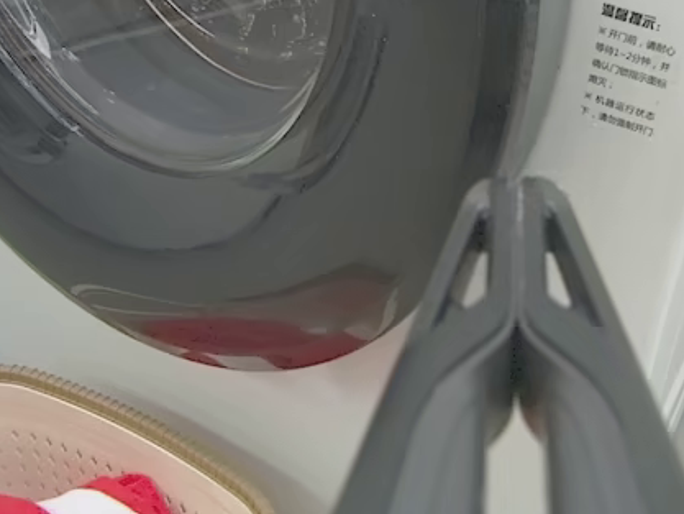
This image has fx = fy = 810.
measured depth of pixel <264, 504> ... 19 in.
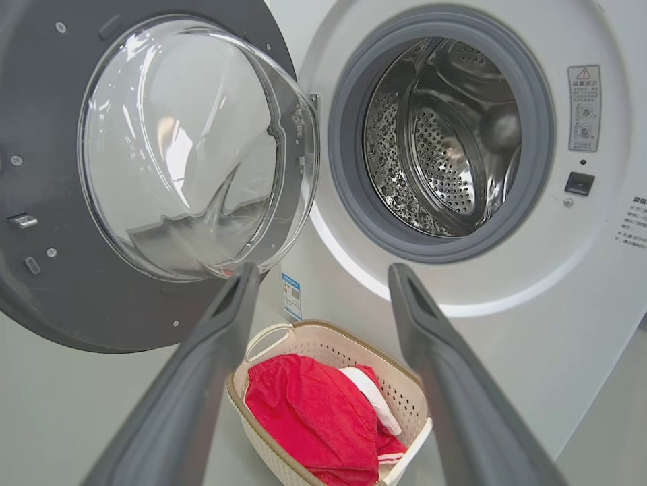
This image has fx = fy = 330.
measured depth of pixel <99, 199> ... 11 in.
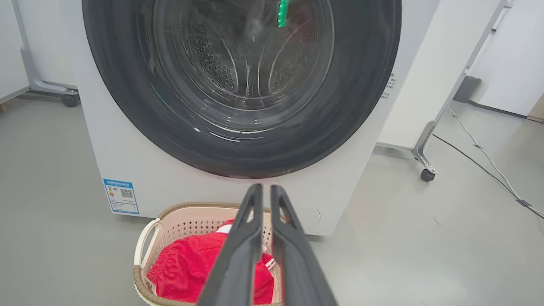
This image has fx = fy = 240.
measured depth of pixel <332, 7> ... 15 in.
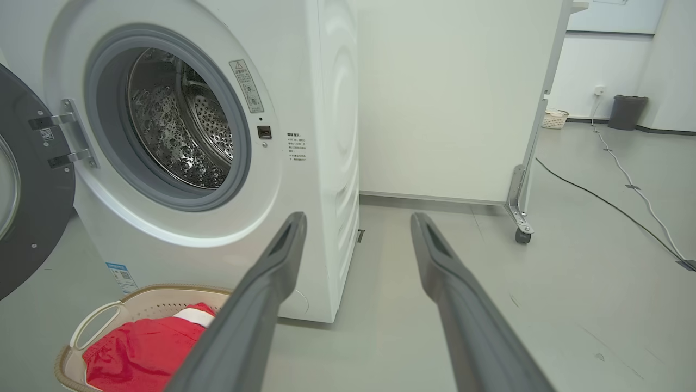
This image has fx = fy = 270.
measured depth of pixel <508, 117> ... 33 in.
